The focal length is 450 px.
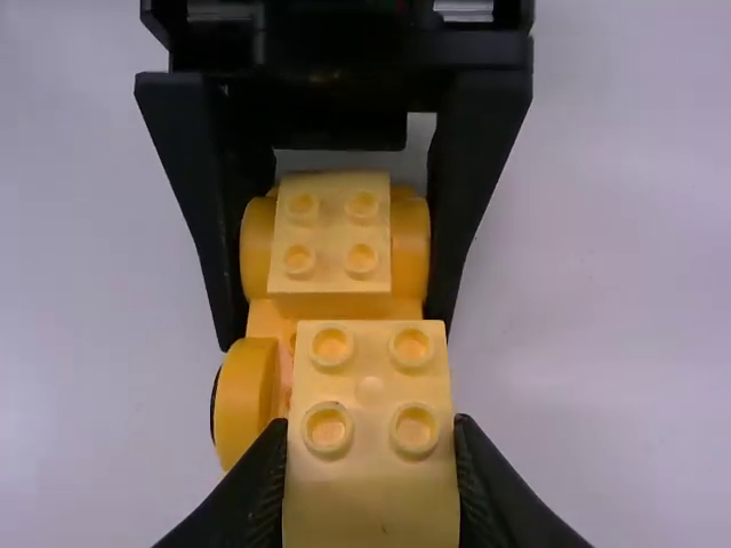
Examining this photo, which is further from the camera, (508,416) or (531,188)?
(531,188)

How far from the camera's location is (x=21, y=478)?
5.14 inches

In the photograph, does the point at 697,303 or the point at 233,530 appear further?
the point at 697,303

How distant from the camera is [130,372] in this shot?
0.476ft

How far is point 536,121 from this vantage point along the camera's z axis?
198mm

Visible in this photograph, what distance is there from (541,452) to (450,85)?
10.8 centimetres

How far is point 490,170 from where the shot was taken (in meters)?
0.113

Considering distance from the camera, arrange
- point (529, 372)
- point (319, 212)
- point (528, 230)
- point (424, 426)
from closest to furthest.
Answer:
1. point (424, 426)
2. point (319, 212)
3. point (529, 372)
4. point (528, 230)

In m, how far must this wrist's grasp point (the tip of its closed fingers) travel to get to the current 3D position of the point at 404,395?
0.016

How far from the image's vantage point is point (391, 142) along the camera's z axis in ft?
0.525

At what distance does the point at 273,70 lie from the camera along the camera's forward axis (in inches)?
4.26

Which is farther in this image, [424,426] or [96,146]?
[96,146]

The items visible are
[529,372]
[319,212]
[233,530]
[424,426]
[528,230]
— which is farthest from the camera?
[528,230]

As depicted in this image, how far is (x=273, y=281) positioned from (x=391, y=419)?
0.050m

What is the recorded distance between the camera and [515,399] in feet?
0.466

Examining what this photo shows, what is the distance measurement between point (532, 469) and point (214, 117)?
0.133 meters

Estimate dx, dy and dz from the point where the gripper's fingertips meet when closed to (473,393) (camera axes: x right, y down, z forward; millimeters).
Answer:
(33, 2, 48)

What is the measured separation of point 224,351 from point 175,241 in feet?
0.186

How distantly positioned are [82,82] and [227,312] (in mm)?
160

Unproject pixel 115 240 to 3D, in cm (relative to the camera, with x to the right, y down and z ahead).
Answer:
(-9.5, -1.5, 16.8)

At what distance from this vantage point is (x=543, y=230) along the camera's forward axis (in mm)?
171

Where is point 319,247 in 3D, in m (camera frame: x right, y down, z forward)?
(-0.013, -0.009, 0.119)

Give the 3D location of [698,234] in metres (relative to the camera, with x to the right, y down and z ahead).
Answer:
(0.128, -0.017, 0.171)

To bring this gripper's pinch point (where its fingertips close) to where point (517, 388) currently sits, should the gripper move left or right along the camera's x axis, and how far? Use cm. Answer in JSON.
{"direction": "right", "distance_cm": 4.8}

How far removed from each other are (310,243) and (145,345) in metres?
0.073

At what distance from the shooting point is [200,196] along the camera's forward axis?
0.385ft

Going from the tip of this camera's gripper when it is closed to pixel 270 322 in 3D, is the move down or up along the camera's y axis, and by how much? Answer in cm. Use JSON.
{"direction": "up", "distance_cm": 2.3}
